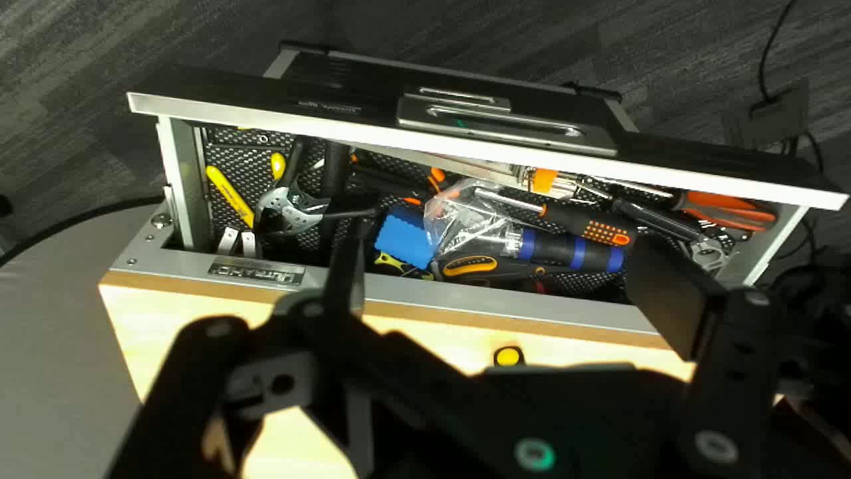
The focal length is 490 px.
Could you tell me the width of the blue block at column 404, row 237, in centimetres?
Best guess: 6.2 centimetres.
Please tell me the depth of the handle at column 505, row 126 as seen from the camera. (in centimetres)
The camera is 46.7 centimetres from the handle at column 505, row 126.
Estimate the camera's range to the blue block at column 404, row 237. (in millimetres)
Somewhere near 551 millimetres.
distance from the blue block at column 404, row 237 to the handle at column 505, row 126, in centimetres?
I get 16.9 centimetres.
